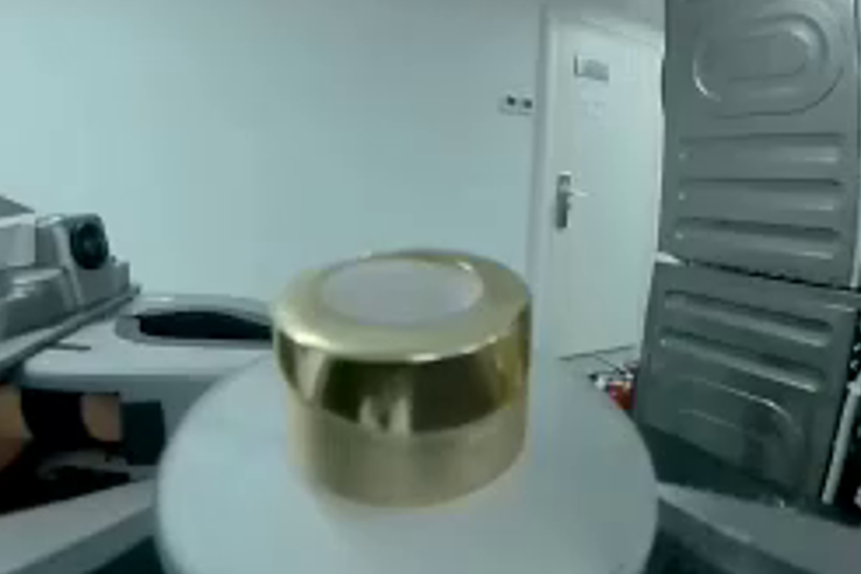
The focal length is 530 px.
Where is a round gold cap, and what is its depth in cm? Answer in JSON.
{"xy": [400, 355], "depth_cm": 5.2}
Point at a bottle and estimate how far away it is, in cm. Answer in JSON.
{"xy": [407, 530], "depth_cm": 5.6}
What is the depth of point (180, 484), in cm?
6.3
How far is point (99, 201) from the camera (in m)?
1.943
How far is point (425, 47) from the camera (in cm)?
250.6
